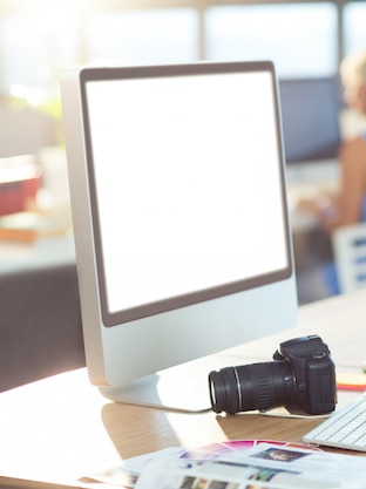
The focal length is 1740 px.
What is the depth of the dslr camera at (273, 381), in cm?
267.1
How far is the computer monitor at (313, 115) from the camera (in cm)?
601.8
